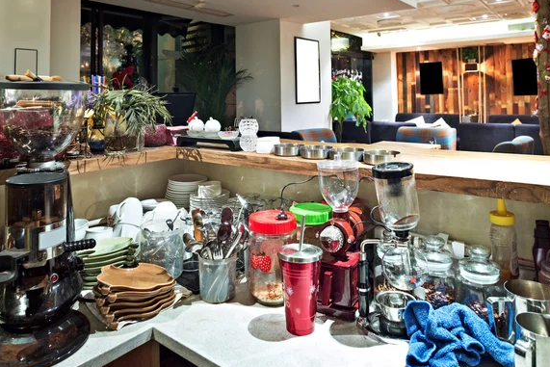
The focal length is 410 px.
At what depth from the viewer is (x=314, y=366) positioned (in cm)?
87

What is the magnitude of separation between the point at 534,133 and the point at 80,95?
646 centimetres

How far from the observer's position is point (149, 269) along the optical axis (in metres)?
1.22

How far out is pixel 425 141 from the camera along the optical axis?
571 cm

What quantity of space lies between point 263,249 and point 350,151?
16.9 inches

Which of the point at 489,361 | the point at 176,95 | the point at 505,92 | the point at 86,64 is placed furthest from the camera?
the point at 505,92

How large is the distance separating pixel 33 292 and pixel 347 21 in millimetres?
7374

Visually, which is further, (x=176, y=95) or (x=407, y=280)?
(x=176, y=95)

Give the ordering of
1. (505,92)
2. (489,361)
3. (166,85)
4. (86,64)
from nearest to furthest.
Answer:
1. (489,361)
2. (86,64)
3. (166,85)
4. (505,92)

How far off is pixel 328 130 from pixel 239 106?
1.39 metres

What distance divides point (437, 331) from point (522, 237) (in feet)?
1.39

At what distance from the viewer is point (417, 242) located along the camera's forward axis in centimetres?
117

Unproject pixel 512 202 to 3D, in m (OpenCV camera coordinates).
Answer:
(0.65, 0.05, 1.12)

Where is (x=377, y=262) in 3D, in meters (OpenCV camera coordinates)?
(0.30, 0.23, 1.19)

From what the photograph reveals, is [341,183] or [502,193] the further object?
[341,183]

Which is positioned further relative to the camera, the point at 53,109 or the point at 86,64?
the point at 86,64

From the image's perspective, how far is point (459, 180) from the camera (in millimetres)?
1012

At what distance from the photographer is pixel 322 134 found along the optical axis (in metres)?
5.41

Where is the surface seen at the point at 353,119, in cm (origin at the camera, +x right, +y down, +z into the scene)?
(153, -125, 800)

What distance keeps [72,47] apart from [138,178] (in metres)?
2.78

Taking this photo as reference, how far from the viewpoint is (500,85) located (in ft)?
31.2

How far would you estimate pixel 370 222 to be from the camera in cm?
127

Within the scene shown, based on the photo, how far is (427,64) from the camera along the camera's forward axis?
33.8 ft
